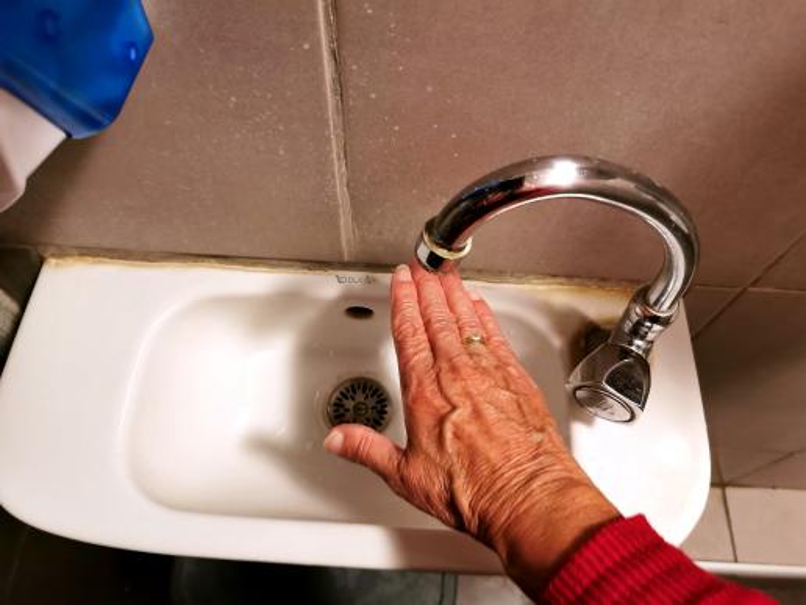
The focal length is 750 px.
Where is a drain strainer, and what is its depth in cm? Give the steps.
Pixel: (360, 404)
Opposite edges: (328, 402), (391, 404)
Size in pixels = sqrt((391 - 328)^2 + (404 - 402)^2) = 63 px
Real size: about 6.3 cm
Distance = focal length * real size / size in pixels = 750 * 6.3 / 63 = 75.0 cm
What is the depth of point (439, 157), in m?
0.577
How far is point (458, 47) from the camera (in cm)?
49.9
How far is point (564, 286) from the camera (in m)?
0.709
